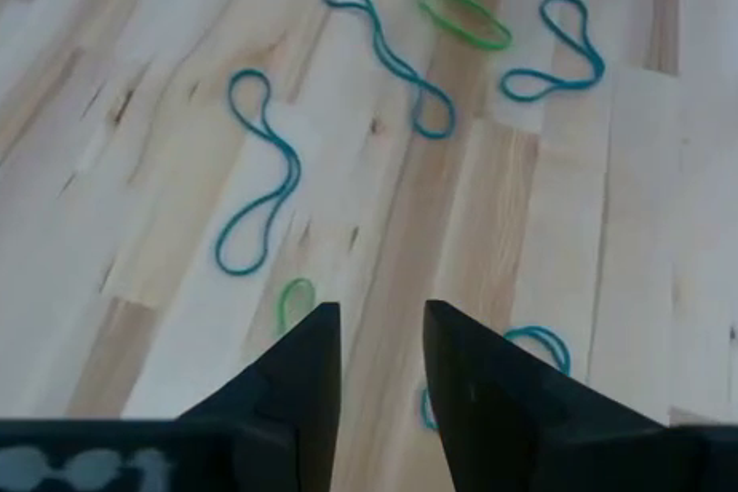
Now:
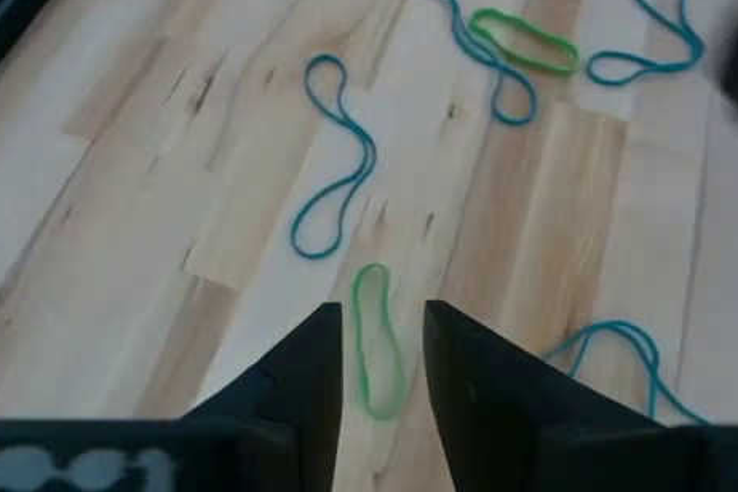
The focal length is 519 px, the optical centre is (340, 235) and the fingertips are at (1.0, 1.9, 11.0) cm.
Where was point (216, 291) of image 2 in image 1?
[137, 313]
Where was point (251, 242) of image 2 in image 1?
[174, 260]
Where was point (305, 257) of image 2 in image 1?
[230, 274]
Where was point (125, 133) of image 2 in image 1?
[38, 148]
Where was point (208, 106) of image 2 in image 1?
[128, 120]
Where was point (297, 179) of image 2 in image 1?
[222, 195]
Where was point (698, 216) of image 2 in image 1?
[603, 224]
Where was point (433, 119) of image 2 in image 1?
[356, 133]
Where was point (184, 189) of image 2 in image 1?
[103, 207]
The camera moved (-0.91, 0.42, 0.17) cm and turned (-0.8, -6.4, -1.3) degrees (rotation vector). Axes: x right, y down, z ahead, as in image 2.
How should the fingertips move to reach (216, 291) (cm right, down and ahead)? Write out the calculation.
Match in image 1: (137, 313)
Lens distortion: small
Without the rotation = (137, 313) rotated by (0.8, 6.4, 1.3) degrees = (200, 299)
Parallax in x = 200 - 216 = -16 px
Pixels from centre = 200 - 340 = -140 px
Depth = (focal length × move right - pixels from centre × move ahead) / parallax = (519 × (-0.91) - (-140) × 0.17) / (-16) = (-472.29 - (-23.8)) / (-16) = -448.49 / (-16) = 28.0 cm
Right of the camera = (x - centre x) × depth / focal length = (216 - 340) × 28.0 / 519 = -6.7 cm
Down from the camera = (y - centre y) × depth / focal length = (291 - 235) × 28.0 / 519 = 3.0 cm
Offset = (right, down, depth) - fingertips = (-6.7, 3.0, 28.0) - (1.0, 1.9, 11.0) = (-7.7, 1.1, 17.0) cm
If I closed now, would that point be between the fingertips? no
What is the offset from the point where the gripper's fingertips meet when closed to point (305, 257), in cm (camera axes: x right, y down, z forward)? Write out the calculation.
Match in image 1: (230, 274)
Lens distortion: small
Without the rotation = (230, 274) rotated by (0.8, 6.4, 1.3) degrees = (289, 264)
Parallax in x = 289 - 305 = -16 px
Pixels from centre = 289 - 340 = -51 px
Depth = (focal length × move right - pixels from centre × move ahead) / parallax = (519 × (-0.91) - (-51) × 0.17) / (-16) = (-472.29 - (-8.67)) / (-16) = -463.62 / (-16) = 29.0 cm
Right of the camera = (x - centre x) × depth / focal length = (305 - 340) × 29.0 / 519 = -2.0 cm
Down from the camera = (y - centre y) × depth / focal length = (257 - 235) × 29.0 / 519 = 1.2 cm
Offset = (right, down, depth) - fingertips = (-2.0, 1.2, 29.0) - (1.0, 1.9, 11.0) = (-3.0, -0.7, 18.0) cm
If I closed now, would that point be between the fingertips? no
